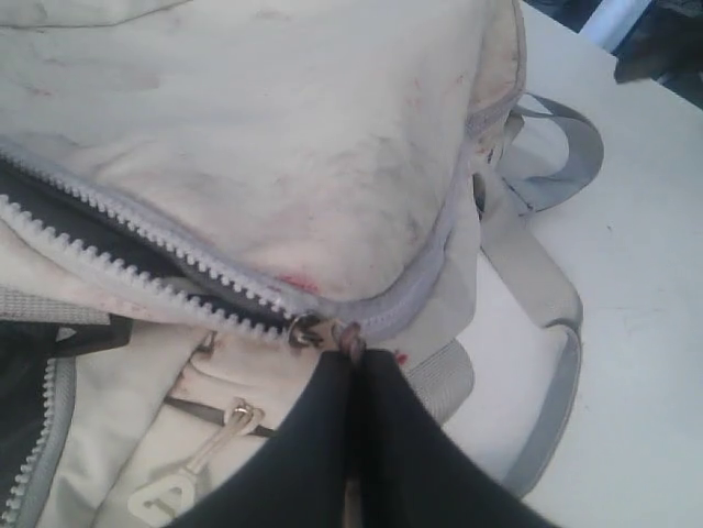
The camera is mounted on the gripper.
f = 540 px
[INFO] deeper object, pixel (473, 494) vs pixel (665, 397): pixel (665, 397)
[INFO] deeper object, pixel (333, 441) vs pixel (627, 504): pixel (627, 504)
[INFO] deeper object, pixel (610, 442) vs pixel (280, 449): pixel (610, 442)
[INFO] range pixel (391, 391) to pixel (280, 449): 2.6 cm
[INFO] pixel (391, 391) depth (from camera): 9.6 cm
